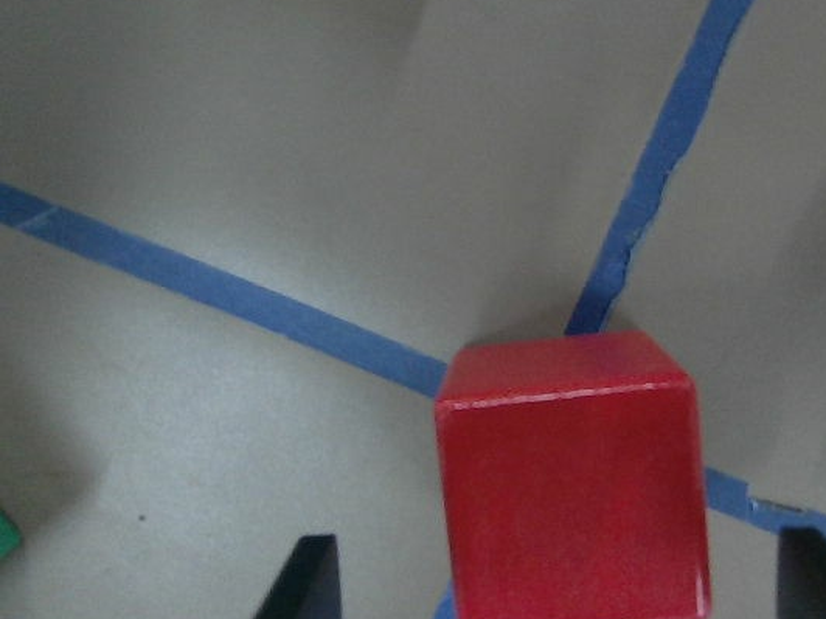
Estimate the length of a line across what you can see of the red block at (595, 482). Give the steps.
Physical size ≈ 4.8 cm
Endpoints: (444, 497), (703, 472)
Size in the image = √((703 - 444)² + (497 - 472)²) = 260 px
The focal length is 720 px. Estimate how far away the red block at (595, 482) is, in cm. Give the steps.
Depth = focal length × physical size / size in the image = 720 × 4.8 / 260 = 13.3 cm
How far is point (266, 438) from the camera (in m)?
0.187
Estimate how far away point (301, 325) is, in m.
0.183
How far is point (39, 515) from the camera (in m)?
0.191
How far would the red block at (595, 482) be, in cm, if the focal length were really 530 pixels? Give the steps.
Depth = focal length × physical size / size in the image = 530 × 4.8 / 260 = 9.8 cm
